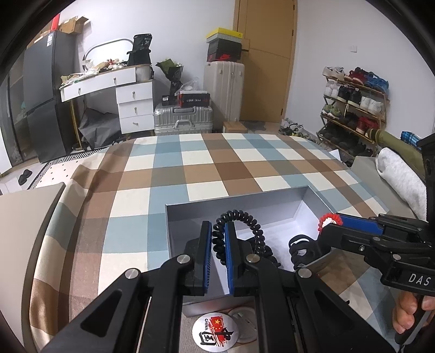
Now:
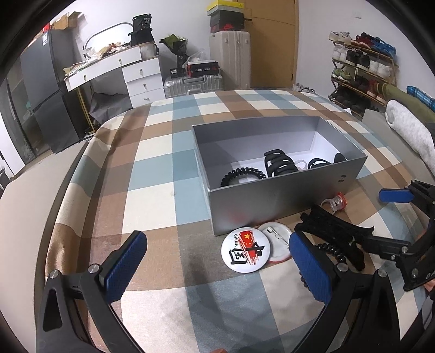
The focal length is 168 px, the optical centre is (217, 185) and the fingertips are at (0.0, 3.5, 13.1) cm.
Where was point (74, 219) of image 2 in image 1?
[52, 276]
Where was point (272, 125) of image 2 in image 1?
[257, 201]
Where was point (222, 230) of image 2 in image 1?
[193, 313]
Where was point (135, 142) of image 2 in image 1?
[113, 191]
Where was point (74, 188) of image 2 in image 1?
[50, 241]
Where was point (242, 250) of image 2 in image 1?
[212, 334]
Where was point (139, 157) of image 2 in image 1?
[114, 213]
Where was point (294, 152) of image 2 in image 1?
[277, 221]
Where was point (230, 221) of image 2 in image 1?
[201, 306]
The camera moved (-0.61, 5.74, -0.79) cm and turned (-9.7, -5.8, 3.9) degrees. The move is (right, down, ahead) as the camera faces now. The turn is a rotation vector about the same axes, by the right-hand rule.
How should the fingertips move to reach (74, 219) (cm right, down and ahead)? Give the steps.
Same point in image 1: (52, 276)
Lens distortion: too large to triangulate
Depth by eye ≈ 14.1 cm
Right of the camera ≈ -16.8 cm
Down from the camera ≈ 4.0 cm
Offset = (right, down, depth) − fingertips = (-16.8, 4.0, 14.1) − (0.0, 3.5, 13.1) = (-16.8, 0.5, 1.0) cm
Would the fingertips close on that exact spot? no
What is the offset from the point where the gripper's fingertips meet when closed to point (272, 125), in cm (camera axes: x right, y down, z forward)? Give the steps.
Same point in image 1: (257, 201)
Lens distortion: too large to triangulate
Depth by eye ≈ 19.0 cm
Right of the camera ≈ 6.8 cm
Down from the camera ≈ -7.4 cm
Offset = (right, down, depth) − fingertips = (6.8, -7.4, 19.0) − (0.0, 3.5, 13.1) = (6.8, -10.9, 5.9) cm
Would the fingertips close on that exact spot? no
